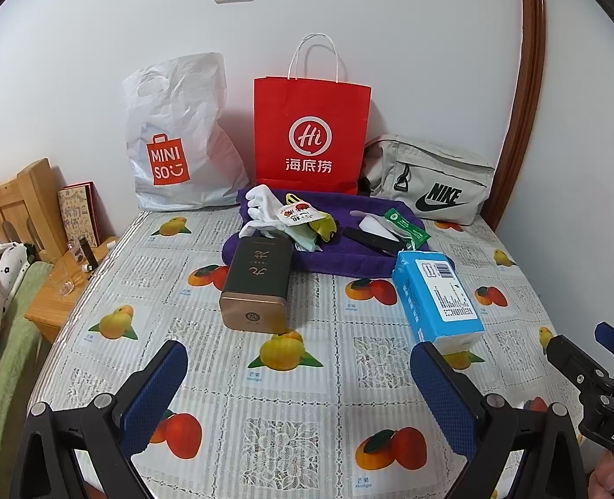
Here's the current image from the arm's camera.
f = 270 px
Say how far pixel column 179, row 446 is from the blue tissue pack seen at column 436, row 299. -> ~354 mm
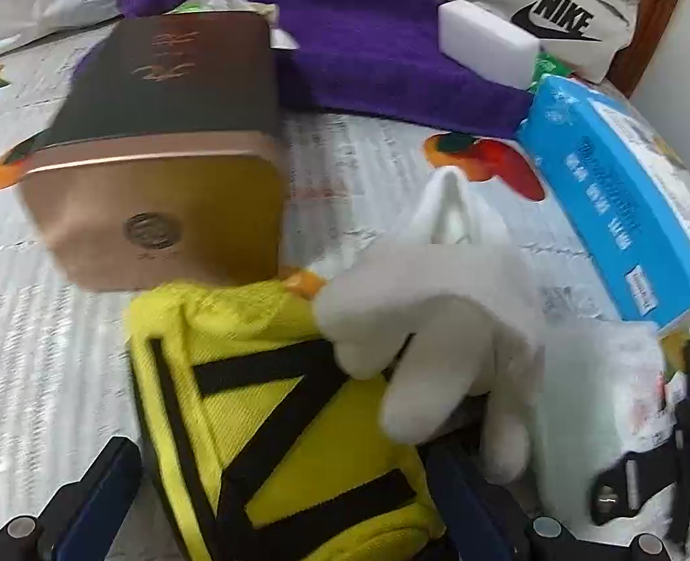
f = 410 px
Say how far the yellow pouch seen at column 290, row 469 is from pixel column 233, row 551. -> ~27 mm
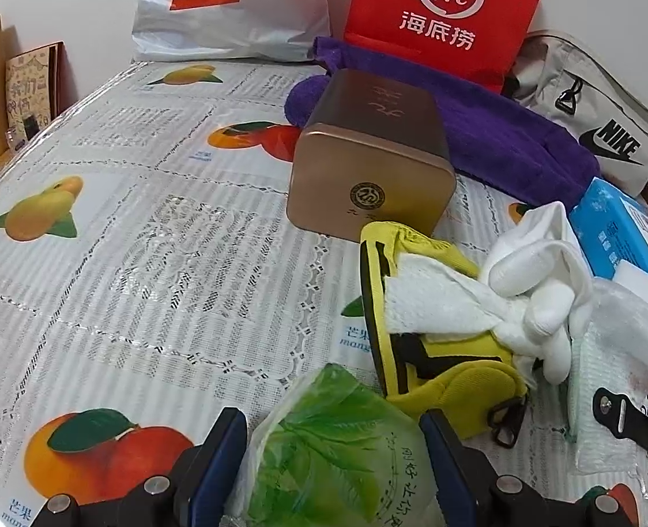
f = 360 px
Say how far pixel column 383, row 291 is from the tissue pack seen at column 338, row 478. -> ~87 mm
